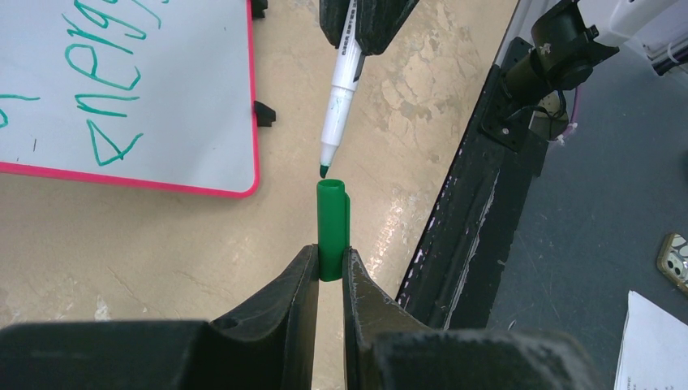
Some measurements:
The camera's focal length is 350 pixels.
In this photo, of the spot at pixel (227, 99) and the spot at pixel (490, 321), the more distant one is the spot at pixel (490, 321).
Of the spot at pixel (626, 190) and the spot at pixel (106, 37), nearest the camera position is the spot at pixel (106, 37).
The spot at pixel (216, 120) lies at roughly 33.8 centimeters from the camera.
